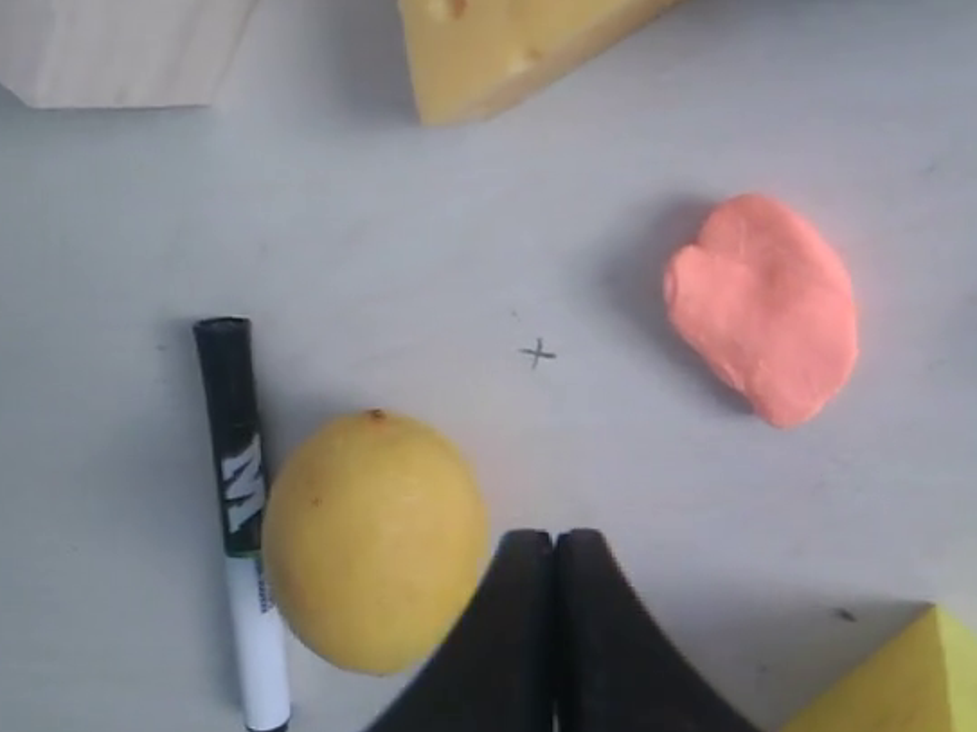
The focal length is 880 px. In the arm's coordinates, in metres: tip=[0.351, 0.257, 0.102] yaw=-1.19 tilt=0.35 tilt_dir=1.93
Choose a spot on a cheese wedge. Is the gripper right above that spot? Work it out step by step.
Cheese wedge: at (499, 24)
Going straight down, the gripper lands at: (699, 350)
Gap right in the picture ≈ -0.048 m
Gap up in the picture ≈ 0.073 m
Picture right, in the arm's axes = (cos(yaw), sin(yaw)) = (cos(-1.19), sin(-1.19)) = (0.372, -0.928)
Picture up, in the arm's axes = (-sin(yaw), cos(yaw)) = (0.928, 0.372)
Move = gap right × picture right + gap up × picture up = -0.048 × (0.372, -0.928) + 0.073 × (0.928, 0.372) = (0.050, 0.072) m
New position = tip + move = (0.351, 0.257) + (0.050, 0.072) = (0.401, 0.329) m
Distance to move = √(0.050² + 0.072²) = 0.088 m
Lined up (within 0.02 m)? 0.088 ≥ 0.02, so no
